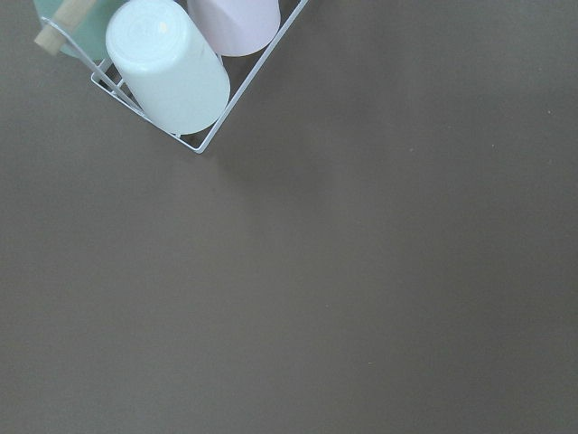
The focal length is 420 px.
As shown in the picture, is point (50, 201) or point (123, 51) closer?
point (123, 51)

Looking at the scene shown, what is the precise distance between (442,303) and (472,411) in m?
0.109

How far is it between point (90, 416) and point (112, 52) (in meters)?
0.340

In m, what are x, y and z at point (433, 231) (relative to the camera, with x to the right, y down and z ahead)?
(0.145, 0.012, 0.424)

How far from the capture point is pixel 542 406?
412mm

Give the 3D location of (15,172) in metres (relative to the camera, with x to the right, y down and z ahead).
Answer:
(-0.278, -0.048, 0.426)

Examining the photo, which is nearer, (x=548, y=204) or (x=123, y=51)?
(x=123, y=51)

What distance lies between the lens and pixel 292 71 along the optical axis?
43.4 cm

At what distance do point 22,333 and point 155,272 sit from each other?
0.475 ft

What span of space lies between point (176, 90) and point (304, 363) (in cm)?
27.7

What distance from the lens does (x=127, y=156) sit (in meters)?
0.428

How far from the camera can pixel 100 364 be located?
0.413 m

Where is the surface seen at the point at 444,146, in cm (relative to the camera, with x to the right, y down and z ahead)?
(15.9, -7.5, 43.0)

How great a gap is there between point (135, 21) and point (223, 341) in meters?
0.289

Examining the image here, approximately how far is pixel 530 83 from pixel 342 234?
0.825ft

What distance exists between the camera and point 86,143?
1.405 feet

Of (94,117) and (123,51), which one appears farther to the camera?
(94,117)

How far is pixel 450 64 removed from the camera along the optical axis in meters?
0.436

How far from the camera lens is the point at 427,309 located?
41.8 centimetres

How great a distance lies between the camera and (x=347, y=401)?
41.2 cm

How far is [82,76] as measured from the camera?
0.433 meters
